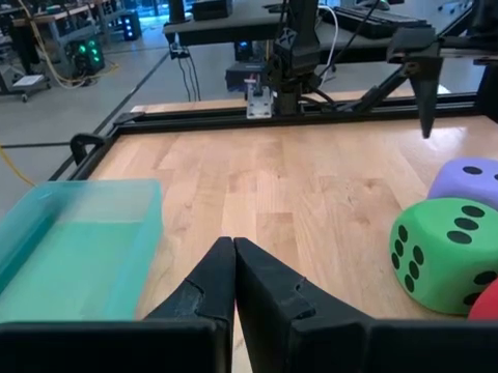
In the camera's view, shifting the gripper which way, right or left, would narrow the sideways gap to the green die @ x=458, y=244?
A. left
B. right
B
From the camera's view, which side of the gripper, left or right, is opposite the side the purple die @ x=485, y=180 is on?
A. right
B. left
B
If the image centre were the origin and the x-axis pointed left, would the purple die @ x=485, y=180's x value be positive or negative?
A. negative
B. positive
A
